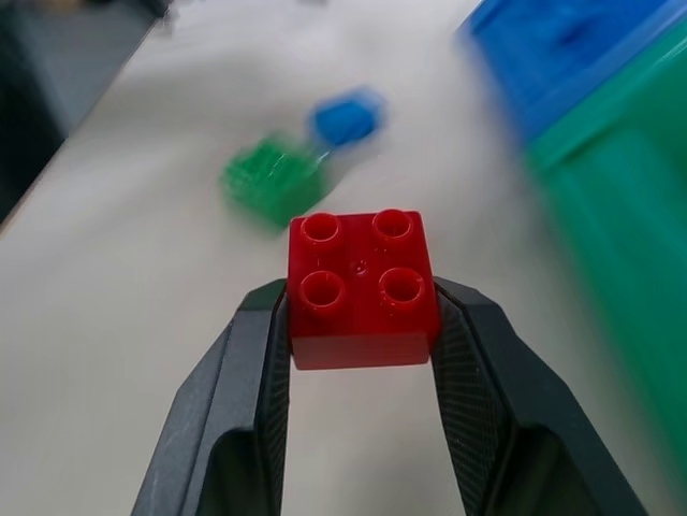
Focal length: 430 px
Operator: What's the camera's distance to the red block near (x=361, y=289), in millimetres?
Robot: roughly 88 millimetres
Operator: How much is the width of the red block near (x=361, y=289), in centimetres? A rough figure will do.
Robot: roughly 3 centimetres
